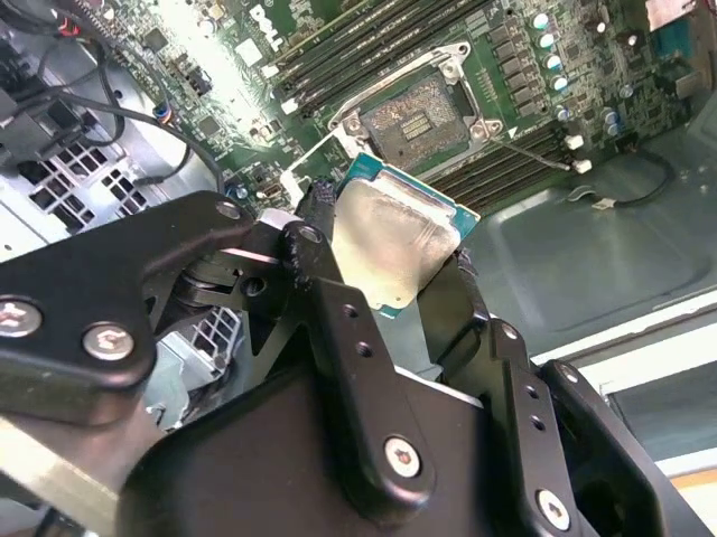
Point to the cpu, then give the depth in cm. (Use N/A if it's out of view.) (387, 239), 14.3 centimeters
